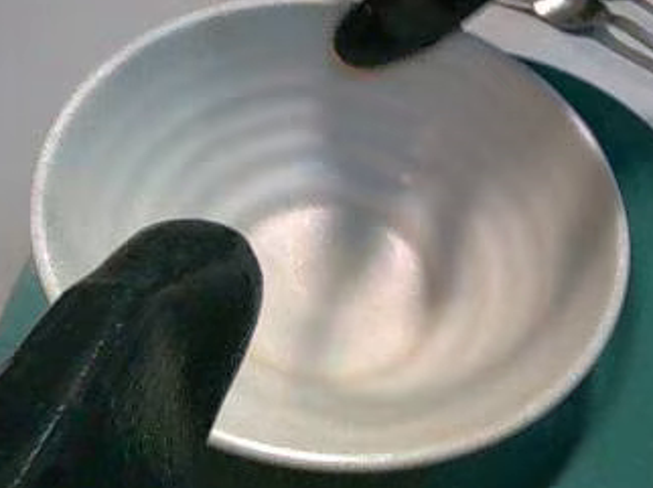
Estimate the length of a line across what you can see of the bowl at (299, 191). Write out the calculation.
Actual size ≈ 15.3 cm
Edges: (134, 43), (543, 411)
Apparent size = √((543 - 134)² + (411 - 43)²) = 550 px
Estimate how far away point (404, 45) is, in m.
0.261
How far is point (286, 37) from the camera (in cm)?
26.6
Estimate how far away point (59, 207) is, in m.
0.211
